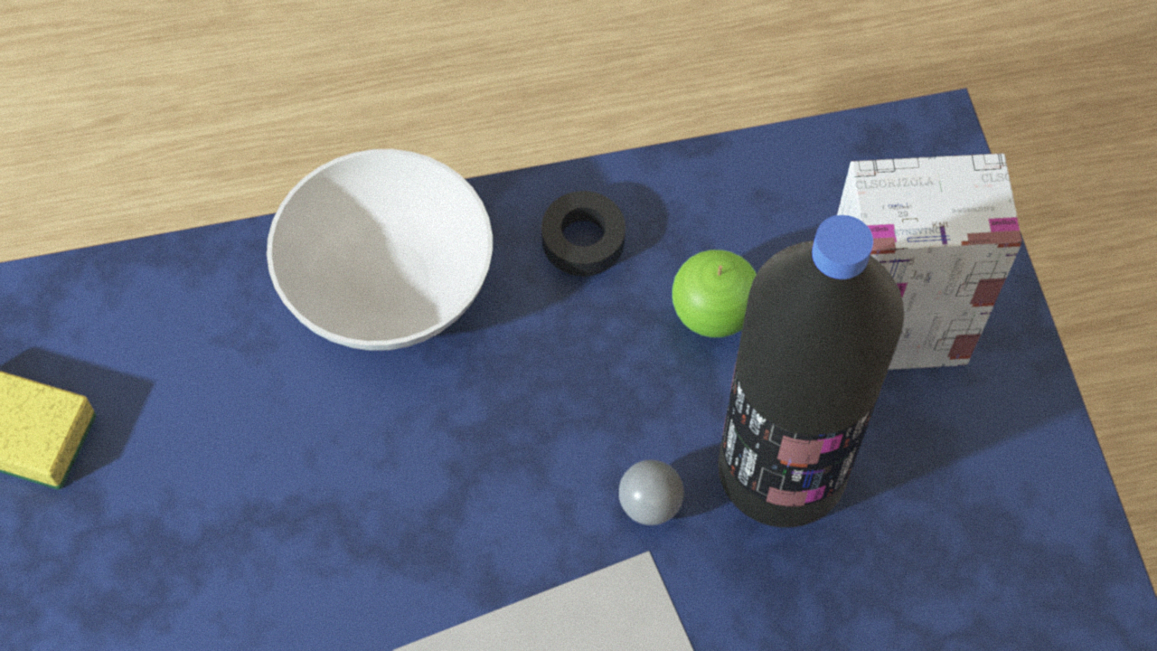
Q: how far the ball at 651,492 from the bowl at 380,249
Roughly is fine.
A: It comes to 0.3 m.
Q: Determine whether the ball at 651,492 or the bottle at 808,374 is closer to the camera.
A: The bottle, it seems.
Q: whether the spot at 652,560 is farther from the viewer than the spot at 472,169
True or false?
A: False.
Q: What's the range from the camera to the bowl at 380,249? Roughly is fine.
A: It's about 1.3 m away.
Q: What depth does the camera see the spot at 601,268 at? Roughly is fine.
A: Approximately 1.3 m.
